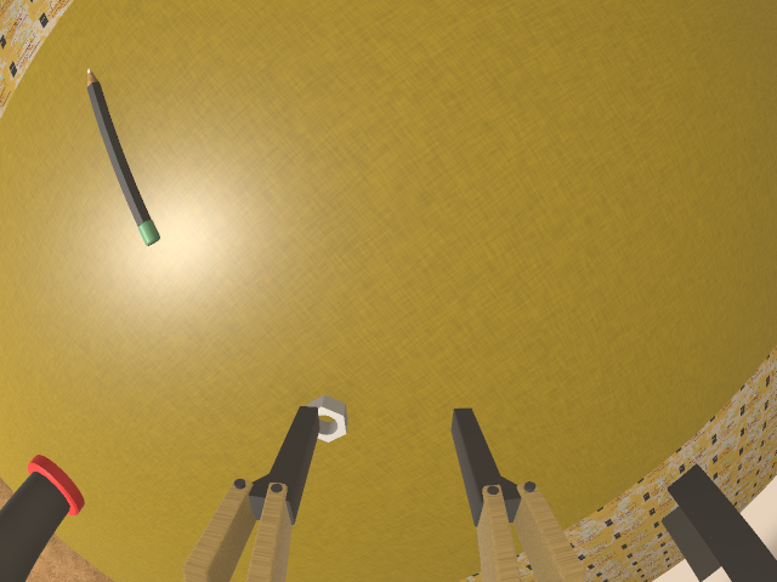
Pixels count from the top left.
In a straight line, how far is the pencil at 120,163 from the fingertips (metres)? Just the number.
0.216
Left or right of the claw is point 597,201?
right
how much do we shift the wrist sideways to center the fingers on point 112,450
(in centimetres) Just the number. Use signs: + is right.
-25.9
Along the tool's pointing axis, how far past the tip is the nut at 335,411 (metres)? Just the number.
0.030
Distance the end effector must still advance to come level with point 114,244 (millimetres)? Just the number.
36
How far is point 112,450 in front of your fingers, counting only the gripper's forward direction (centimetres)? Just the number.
4.3
